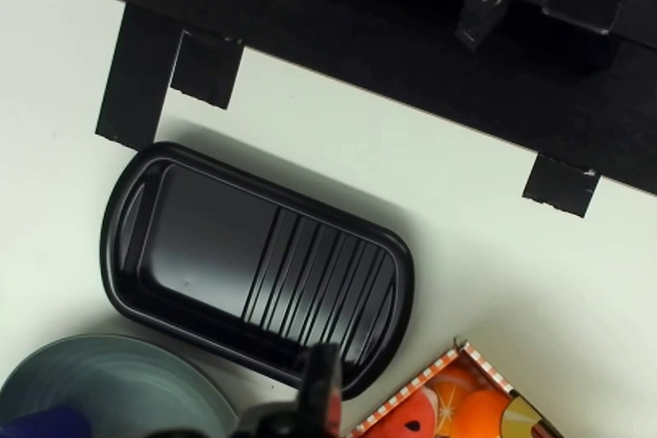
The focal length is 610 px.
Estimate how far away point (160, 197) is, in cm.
51.6
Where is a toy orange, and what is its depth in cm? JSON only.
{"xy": [476, 424], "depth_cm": 42.3}
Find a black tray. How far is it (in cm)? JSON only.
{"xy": [245, 268], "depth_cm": 52.2}
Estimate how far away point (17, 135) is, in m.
0.52
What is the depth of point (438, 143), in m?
0.47
